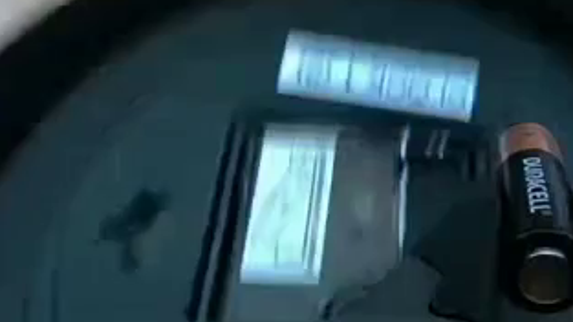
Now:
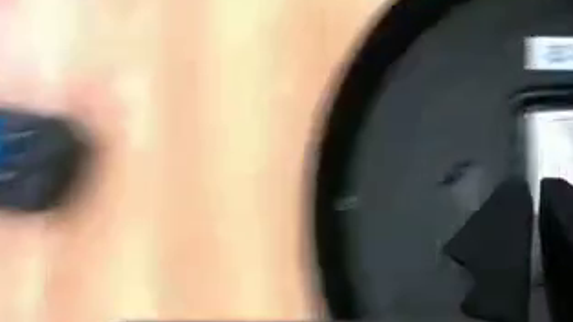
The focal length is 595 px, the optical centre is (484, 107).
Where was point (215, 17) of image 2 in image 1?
out of view
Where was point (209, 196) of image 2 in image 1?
out of view
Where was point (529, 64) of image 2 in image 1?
[286, 76]
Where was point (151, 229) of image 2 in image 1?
out of view
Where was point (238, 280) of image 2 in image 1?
out of view
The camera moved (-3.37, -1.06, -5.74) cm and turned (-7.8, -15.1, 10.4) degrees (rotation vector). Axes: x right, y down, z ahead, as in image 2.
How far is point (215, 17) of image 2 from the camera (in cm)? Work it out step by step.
Match in image 1: out of view, so can't triangulate
Estimated depth ≈ 28.9 cm
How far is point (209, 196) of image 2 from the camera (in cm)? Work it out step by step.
Match in image 1: out of view, so can't triangulate
Estimated depth ≈ 25.4 cm
